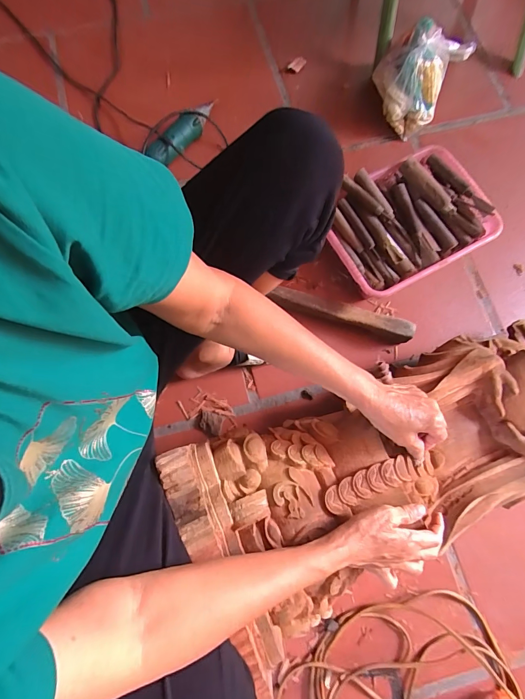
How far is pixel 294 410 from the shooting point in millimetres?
677

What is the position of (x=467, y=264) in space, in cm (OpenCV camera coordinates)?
(43.4, -18.0, 74.1)

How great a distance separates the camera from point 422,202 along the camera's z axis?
707 millimetres

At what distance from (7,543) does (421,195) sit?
2.630ft

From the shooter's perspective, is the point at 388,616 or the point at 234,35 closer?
the point at 388,616

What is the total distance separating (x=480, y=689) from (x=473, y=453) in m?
0.404

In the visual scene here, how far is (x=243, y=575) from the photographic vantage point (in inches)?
13.46

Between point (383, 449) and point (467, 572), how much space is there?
355 mm

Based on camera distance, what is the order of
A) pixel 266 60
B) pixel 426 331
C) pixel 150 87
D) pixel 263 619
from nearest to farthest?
1. pixel 263 619
2. pixel 426 331
3. pixel 266 60
4. pixel 150 87

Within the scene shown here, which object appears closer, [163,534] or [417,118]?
[163,534]

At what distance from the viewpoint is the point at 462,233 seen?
2.344ft

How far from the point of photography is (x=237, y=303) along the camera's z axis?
0.369 m

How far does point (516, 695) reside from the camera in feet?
1.718

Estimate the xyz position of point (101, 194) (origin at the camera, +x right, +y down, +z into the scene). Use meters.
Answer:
(-0.087, -0.084, 0.189)

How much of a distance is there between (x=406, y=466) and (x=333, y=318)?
1.026 feet

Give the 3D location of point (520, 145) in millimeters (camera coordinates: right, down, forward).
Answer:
(615, -487, 837)

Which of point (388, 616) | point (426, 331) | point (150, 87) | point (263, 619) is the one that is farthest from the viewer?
point (150, 87)

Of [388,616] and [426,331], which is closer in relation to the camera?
[388,616]

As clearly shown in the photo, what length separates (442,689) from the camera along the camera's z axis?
57.0cm

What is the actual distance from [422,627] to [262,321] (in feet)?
1.998

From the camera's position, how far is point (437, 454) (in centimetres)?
51.6

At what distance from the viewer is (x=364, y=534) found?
15.64 inches

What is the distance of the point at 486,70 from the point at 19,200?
1196 millimetres
